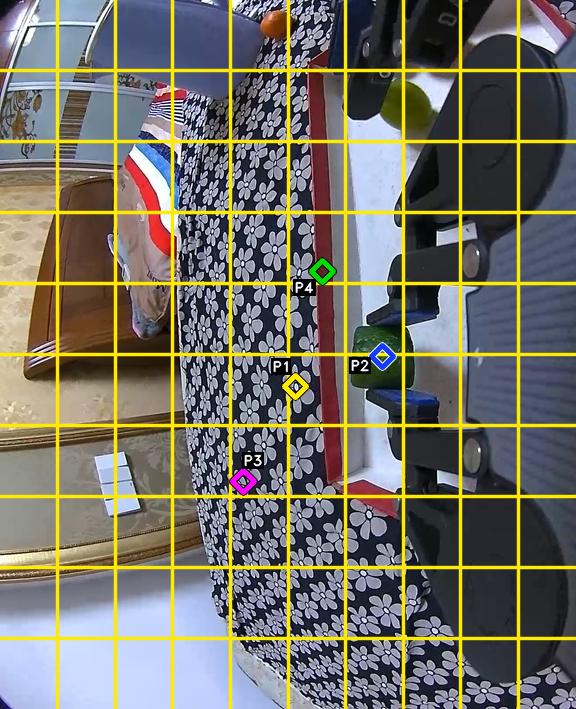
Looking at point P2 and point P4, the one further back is point P4.
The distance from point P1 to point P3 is 15 centimeters.
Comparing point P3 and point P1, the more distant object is point P3.
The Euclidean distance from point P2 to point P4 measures 8 centimeters.
